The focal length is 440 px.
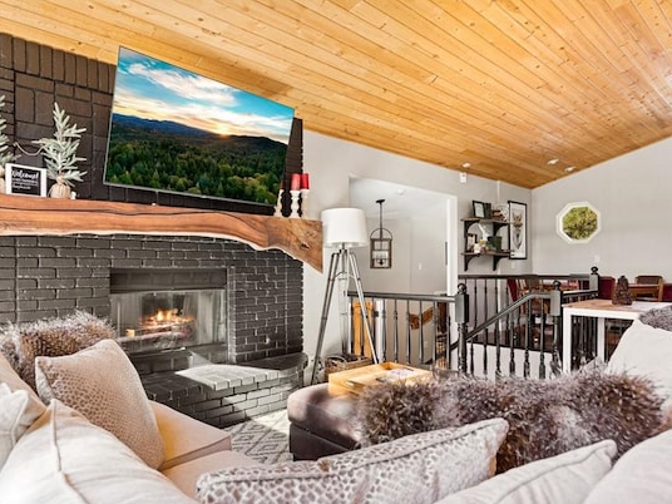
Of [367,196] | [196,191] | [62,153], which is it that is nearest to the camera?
[62,153]

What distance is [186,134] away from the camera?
306cm

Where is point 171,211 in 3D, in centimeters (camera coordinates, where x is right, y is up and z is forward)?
(-112, 28, 300)

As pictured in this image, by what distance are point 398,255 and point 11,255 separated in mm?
5609

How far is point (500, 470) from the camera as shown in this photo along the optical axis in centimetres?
87

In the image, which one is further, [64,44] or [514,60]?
[514,60]

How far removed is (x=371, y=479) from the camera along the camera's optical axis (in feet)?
2.21

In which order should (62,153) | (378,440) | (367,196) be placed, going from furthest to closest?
(367,196) > (62,153) > (378,440)

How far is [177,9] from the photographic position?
2.49 metres

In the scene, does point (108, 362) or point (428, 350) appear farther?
point (428, 350)

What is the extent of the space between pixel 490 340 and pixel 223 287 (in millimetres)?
3570

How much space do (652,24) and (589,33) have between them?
514 millimetres

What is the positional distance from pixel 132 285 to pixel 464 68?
3.02 meters

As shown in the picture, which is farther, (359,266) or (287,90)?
(359,266)

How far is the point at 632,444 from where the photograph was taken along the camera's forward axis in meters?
0.81

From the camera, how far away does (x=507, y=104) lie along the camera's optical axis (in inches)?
168

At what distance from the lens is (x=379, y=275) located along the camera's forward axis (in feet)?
23.8

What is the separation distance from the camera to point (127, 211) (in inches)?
110

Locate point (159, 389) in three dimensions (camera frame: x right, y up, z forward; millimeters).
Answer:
(-1173, -915, 2935)

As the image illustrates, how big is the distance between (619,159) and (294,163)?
5341mm

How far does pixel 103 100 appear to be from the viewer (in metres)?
2.90

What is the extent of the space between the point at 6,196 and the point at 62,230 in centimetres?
31

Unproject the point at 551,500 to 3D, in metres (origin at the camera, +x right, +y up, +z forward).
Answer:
(0.30, -0.35, 0.61)
